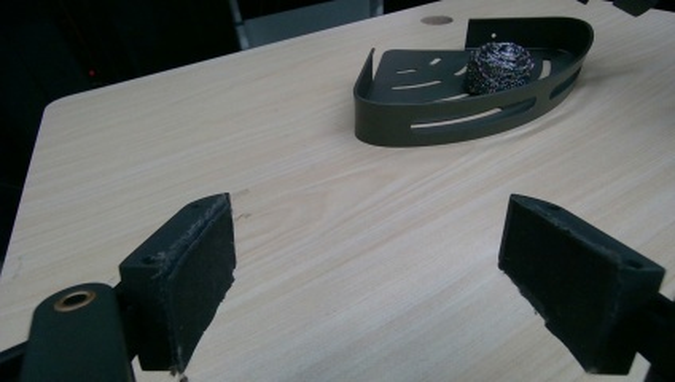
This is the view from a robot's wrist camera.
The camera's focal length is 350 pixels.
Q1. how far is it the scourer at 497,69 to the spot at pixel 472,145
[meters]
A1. A string stretched from the scourer at 497,69 to the spot at pixel 472,145 would measure 0.091 m.

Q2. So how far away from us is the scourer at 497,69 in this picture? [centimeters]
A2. The scourer at 497,69 is at a depth of 32.4 cm.

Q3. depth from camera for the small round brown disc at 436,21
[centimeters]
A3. From the viewpoint of this photo, the small round brown disc at 436,21 is 52.6 cm away.

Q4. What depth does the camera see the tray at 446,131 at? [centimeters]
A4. In camera coordinates, the tray at 446,131 has a depth of 29.0 cm.

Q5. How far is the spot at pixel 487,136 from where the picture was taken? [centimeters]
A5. The distance between the lens and the spot at pixel 487,136 is 30.0 cm.

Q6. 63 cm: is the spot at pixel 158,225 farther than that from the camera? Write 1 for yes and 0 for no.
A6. 0

